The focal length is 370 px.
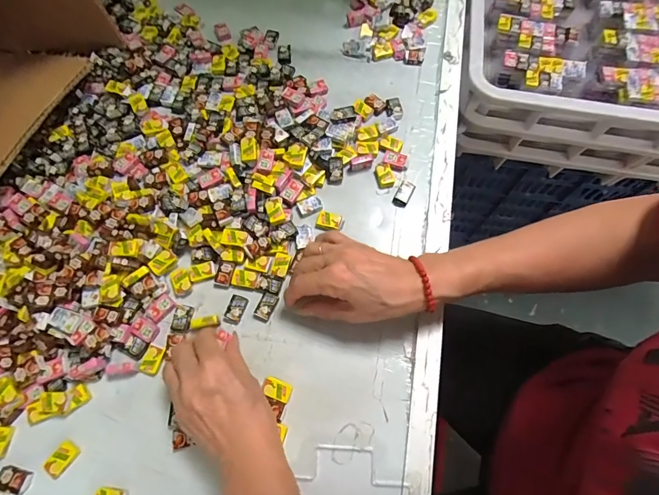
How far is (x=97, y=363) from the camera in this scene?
0.347 meters

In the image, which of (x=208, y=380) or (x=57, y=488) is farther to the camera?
(x=57, y=488)

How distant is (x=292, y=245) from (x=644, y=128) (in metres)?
0.572

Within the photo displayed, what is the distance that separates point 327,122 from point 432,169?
0.134m

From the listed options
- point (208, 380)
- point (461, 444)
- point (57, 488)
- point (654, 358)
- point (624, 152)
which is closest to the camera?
point (654, 358)

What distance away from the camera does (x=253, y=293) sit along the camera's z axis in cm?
38.6

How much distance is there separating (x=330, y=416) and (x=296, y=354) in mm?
65

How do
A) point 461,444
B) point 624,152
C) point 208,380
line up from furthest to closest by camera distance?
point 624,152 → point 461,444 → point 208,380

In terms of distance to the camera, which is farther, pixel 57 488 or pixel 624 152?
pixel 624 152

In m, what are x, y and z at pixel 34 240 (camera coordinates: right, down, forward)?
(-0.293, -0.007, 0.372)

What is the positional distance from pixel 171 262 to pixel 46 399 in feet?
0.531

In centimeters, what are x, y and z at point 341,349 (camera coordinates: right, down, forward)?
(1.2, 10.1, 36.9)

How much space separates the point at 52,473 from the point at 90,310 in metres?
0.143

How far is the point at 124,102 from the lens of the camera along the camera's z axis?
0.459 m

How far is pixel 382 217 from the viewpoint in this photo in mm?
414

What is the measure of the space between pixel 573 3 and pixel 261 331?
710 millimetres

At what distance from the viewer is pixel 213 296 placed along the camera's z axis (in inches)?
15.28

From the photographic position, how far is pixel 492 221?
99.8cm

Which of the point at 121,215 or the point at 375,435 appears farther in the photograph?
the point at 121,215

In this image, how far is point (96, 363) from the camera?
1.137ft

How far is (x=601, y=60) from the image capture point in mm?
588

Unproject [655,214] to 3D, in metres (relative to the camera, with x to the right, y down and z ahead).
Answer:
(0.247, -0.025, 0.284)

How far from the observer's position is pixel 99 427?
0.350 m
